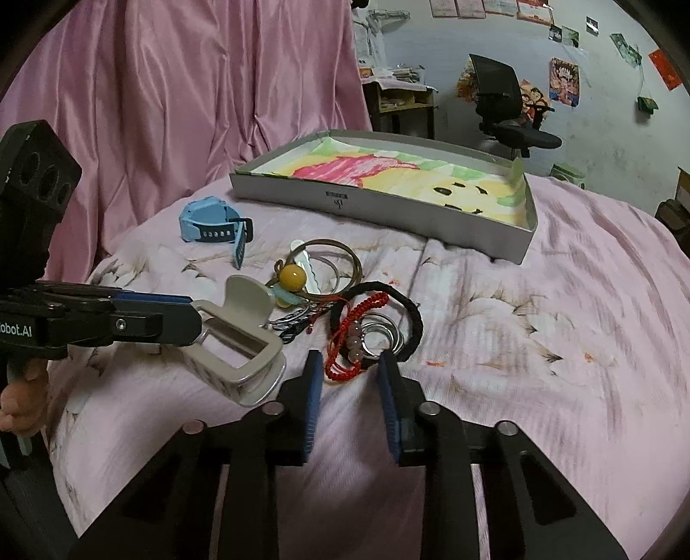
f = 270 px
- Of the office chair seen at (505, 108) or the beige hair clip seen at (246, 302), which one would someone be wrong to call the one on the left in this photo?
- the office chair
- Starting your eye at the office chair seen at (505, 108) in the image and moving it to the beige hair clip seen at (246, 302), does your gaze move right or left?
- left
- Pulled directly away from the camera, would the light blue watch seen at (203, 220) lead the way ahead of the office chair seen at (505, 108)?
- no
